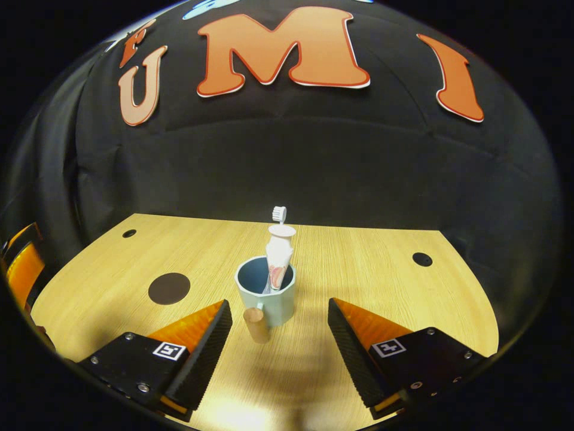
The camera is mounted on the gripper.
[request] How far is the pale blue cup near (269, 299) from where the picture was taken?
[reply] 18.7 cm.
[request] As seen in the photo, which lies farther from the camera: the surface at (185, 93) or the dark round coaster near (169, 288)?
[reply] The surface at (185, 93).
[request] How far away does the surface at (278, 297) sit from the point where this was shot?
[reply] 19.1 cm.
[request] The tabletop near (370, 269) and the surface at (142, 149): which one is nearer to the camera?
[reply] The tabletop near (370, 269).
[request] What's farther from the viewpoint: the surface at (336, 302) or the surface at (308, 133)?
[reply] The surface at (308, 133).
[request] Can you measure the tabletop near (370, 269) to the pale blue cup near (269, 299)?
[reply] 23.7 cm.
